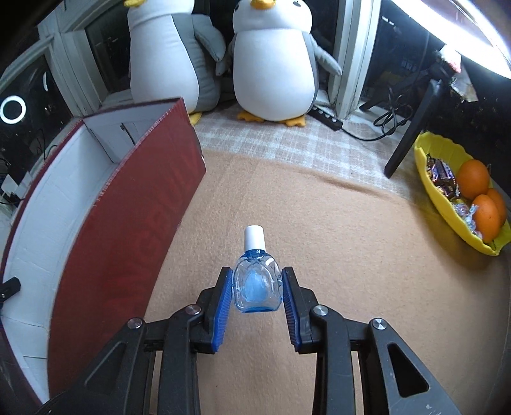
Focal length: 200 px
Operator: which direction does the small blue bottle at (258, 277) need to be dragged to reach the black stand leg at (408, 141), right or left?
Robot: Right.
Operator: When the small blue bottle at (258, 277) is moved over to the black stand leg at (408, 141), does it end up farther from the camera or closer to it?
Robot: Farther.
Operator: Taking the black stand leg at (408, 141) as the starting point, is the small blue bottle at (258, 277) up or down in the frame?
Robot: Down.
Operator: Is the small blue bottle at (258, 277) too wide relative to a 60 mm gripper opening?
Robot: No.
